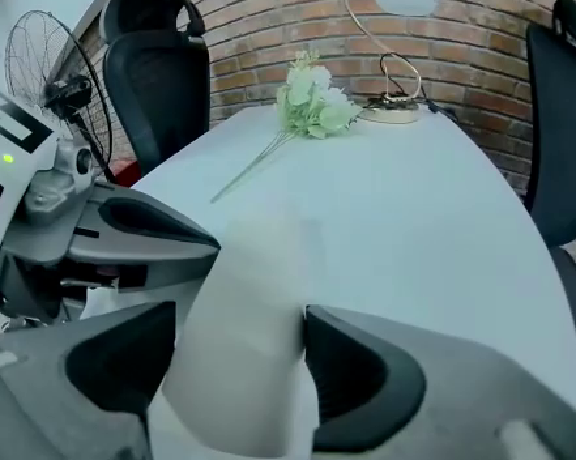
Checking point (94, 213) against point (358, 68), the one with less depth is point (94, 213).
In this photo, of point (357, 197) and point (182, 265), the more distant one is point (357, 197).
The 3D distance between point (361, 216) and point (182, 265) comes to 16.3 centimeters.
